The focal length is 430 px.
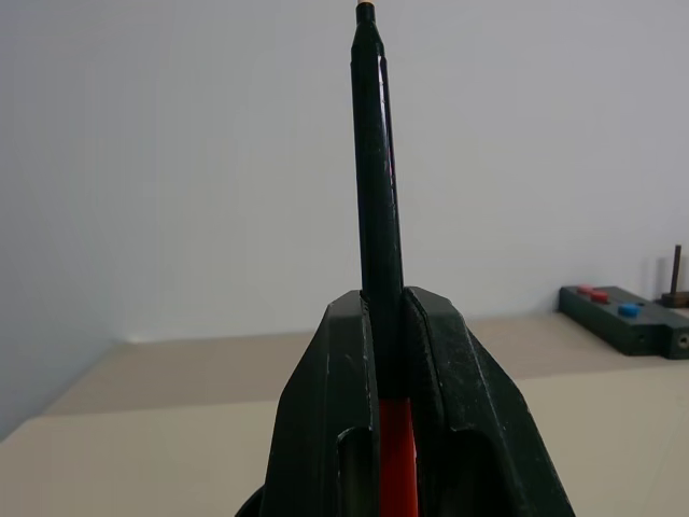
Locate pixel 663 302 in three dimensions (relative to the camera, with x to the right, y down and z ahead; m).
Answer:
(0.507, 0.067, 0.662)

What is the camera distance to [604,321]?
21.18 inches

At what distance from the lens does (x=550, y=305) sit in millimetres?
662

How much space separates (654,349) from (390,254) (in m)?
0.540

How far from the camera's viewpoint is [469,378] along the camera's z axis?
6.5 centimetres

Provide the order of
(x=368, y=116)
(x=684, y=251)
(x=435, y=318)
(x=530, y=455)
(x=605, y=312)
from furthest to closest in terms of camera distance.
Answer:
(x=684, y=251) → (x=605, y=312) → (x=368, y=116) → (x=435, y=318) → (x=530, y=455)

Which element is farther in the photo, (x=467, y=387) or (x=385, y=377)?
(x=385, y=377)

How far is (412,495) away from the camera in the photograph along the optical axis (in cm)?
8.7

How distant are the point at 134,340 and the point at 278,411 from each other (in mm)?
591

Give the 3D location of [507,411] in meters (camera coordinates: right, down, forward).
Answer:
(0.024, 0.022, 0.062)

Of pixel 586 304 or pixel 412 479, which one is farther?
pixel 586 304

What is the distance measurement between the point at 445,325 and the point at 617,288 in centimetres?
67.8

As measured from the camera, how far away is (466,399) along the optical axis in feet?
0.203

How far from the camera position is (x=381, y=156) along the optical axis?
0.324 ft

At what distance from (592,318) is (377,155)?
0.580 m

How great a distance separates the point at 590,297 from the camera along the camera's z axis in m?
0.591

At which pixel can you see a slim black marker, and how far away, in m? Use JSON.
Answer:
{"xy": [371, 162], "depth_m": 0.098}

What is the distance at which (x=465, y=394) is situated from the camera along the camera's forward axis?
6.2 centimetres
